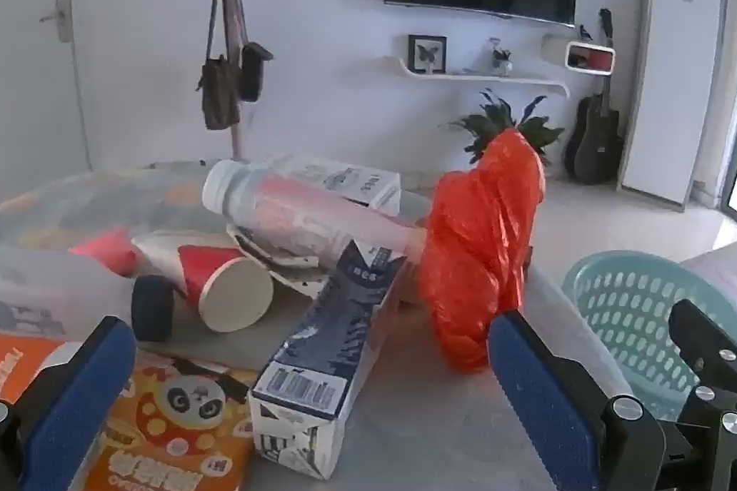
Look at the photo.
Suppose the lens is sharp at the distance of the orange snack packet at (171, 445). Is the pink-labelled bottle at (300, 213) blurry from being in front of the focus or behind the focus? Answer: behind the focus
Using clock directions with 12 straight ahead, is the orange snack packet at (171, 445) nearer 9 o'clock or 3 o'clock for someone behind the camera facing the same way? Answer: 9 o'clock
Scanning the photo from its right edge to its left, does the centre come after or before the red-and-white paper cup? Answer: before
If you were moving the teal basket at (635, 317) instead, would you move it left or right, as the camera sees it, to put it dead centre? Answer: left
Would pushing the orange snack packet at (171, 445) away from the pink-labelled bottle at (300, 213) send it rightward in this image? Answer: no
